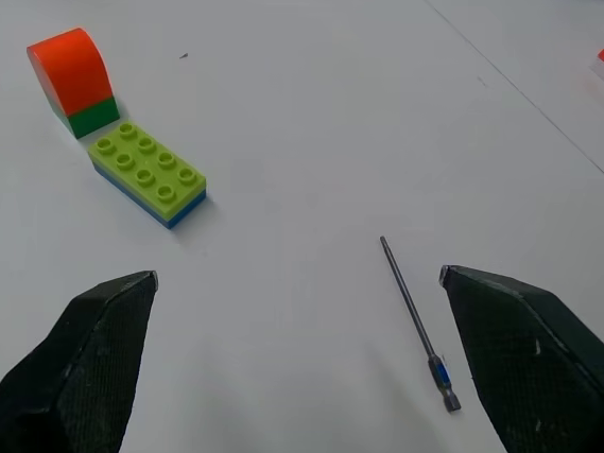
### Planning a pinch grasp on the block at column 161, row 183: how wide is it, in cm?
3.4cm wide.

